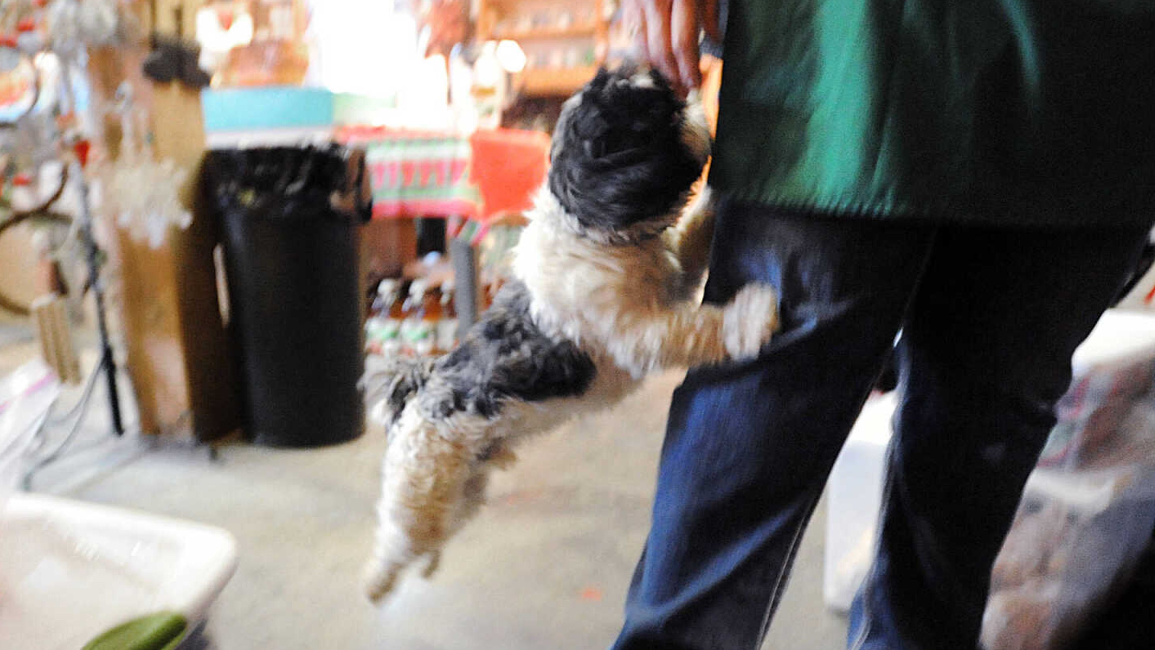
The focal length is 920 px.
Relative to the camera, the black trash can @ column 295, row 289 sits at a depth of 201.9 centimetres.
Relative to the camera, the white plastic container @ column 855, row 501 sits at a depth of 139.7 centimetres.
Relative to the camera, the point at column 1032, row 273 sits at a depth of 95.3 centimetres.
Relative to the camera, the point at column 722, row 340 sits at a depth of 92.9 centimetres.
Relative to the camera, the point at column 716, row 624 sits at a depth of 102.7 centimetres.
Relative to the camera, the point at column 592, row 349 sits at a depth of 98.5 centimetres.
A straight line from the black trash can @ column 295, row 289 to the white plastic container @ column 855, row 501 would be 123.4 centimetres long.
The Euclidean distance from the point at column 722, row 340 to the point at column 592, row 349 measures 13.8 centimetres.
